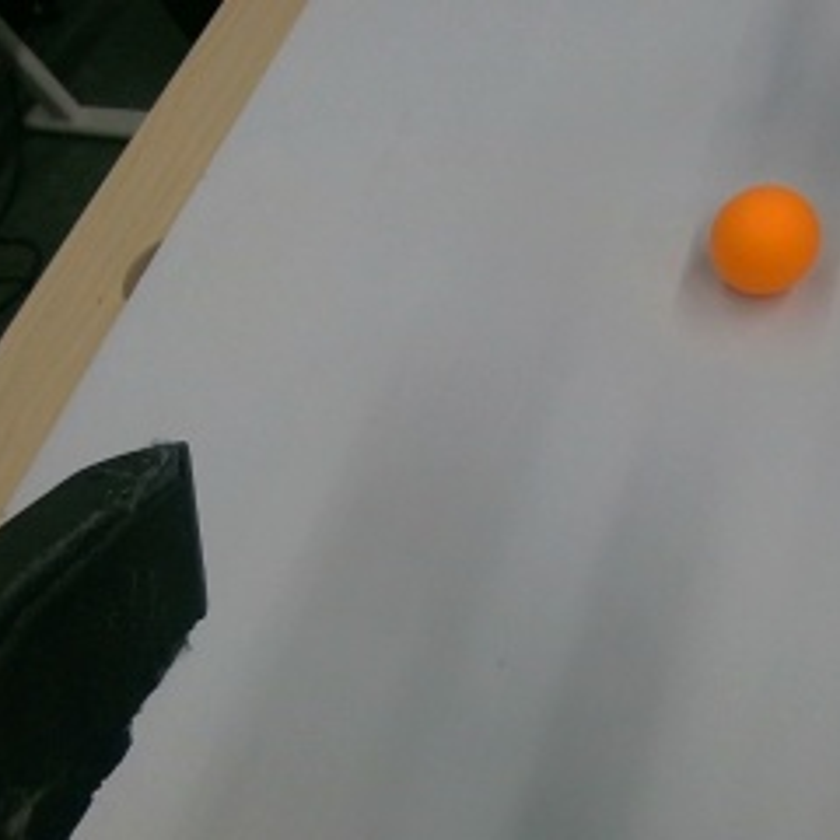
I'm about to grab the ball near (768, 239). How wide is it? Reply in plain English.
Maybe 0.04 metres.
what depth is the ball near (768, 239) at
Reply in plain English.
Close to 0.27 metres.
